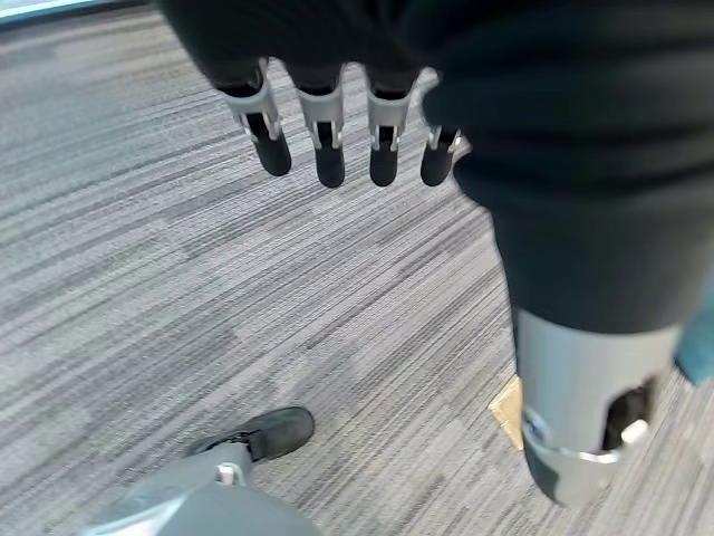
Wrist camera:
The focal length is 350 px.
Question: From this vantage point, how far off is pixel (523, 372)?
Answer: About 3.7 in.

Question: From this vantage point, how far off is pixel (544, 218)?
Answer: About 2.5 in.

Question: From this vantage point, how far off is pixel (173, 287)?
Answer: About 22.5 in.

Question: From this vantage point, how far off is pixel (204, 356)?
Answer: About 21.9 in.

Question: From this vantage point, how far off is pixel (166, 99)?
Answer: About 26.0 in.

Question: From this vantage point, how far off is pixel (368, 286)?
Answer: About 26.8 in.

